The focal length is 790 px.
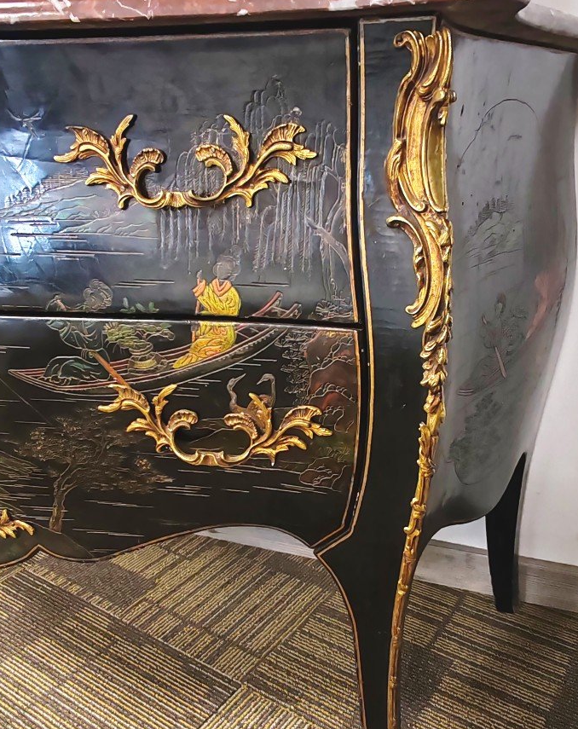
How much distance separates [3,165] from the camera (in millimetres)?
728

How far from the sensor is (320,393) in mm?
703

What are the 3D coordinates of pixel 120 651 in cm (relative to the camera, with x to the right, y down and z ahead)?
(-23, 40, 111)

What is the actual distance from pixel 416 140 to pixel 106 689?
2.64ft

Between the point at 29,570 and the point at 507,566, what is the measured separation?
0.77 metres

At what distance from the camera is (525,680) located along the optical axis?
3.34ft

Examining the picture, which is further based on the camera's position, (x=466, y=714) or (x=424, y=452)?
(x=466, y=714)

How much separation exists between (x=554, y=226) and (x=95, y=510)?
59 centimetres

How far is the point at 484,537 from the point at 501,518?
0.12 m

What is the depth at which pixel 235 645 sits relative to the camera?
3.64 feet

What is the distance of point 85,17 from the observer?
0.63 m

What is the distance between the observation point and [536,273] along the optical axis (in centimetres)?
83

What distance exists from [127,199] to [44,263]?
0.11 meters

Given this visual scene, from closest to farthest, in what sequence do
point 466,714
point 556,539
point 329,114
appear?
1. point 329,114
2. point 466,714
3. point 556,539

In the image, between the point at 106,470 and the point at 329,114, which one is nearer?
the point at 329,114

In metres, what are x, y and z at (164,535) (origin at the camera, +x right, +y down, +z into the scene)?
(-0.13, 0.18, 0.82)

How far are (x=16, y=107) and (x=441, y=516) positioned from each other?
55cm

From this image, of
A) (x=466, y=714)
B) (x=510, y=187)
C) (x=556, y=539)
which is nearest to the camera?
(x=510, y=187)

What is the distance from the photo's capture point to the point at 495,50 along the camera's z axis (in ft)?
2.24

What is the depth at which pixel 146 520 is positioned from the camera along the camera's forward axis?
32.3 inches

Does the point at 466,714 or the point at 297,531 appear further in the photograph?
the point at 466,714

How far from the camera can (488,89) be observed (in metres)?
0.68

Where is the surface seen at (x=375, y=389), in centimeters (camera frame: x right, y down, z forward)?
(8, 2, 68)
